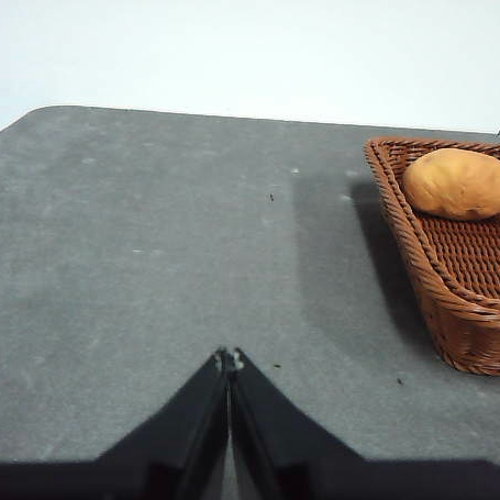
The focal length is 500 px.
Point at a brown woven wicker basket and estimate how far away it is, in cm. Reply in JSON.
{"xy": [485, 319], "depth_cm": 25.4}
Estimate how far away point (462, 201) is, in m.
0.432
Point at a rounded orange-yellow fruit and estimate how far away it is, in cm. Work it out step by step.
Pixel: (459, 184)
Opposite edges: (454, 218), (464, 150)
Size in the image = √((464 - 454)² + (218 - 150)²) = 69 px
True size ≈ 6.0 cm
Depth = focal length × true size / size in the image = 500 × 6.0 / 69 = 43.5 cm
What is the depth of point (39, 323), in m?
0.324
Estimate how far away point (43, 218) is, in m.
0.445
